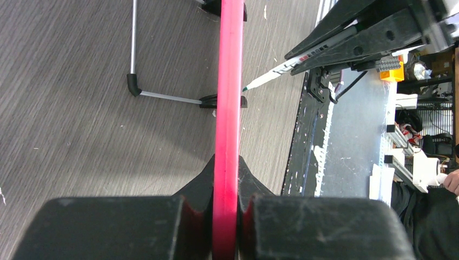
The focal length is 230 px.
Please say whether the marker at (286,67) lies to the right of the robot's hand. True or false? true
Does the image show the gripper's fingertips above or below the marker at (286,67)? below
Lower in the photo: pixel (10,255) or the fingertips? pixel (10,255)
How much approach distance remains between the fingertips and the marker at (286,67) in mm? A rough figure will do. 126
